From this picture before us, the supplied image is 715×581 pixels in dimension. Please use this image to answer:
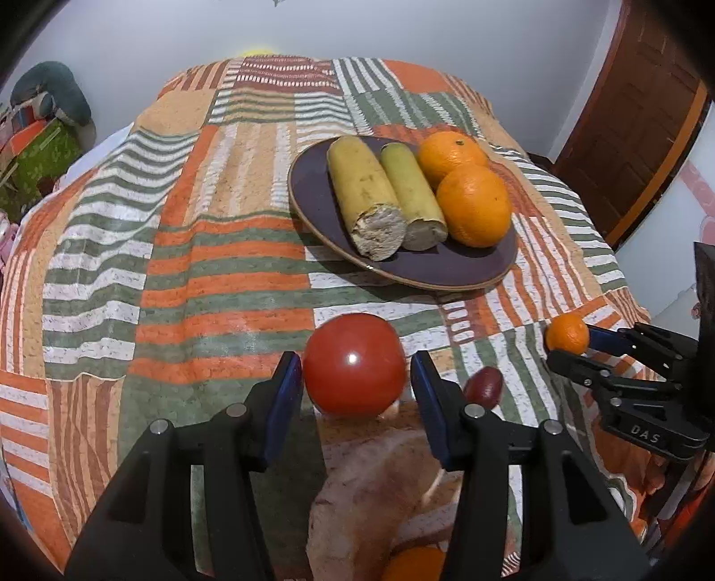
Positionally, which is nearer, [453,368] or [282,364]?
[282,364]

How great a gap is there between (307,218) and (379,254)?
49mm

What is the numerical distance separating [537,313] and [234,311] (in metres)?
0.211

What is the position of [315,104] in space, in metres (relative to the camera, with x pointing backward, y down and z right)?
(-0.319, -0.256, -0.061)

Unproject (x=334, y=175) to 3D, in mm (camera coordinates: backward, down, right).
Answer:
(-181, -79, -17)

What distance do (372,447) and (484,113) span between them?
55.7 cm

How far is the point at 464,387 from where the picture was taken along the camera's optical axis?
138mm

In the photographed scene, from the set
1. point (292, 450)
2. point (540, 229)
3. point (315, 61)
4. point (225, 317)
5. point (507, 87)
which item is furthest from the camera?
point (507, 87)

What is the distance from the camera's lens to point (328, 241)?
0.506 feet

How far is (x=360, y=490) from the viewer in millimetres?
90

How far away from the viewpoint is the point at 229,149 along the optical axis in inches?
9.13

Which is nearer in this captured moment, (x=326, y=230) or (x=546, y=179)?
(x=326, y=230)

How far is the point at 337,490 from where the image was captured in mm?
89

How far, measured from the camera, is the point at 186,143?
23.2cm

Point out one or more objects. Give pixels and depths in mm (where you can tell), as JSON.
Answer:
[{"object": "dark purple plate", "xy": [447, 277], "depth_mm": 166}, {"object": "wooden door", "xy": [634, 133]}, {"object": "red tomato", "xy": [352, 352], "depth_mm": 97}]

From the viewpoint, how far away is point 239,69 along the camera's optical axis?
31.9cm

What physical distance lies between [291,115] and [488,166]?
25.0cm

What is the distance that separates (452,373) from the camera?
0.478 feet
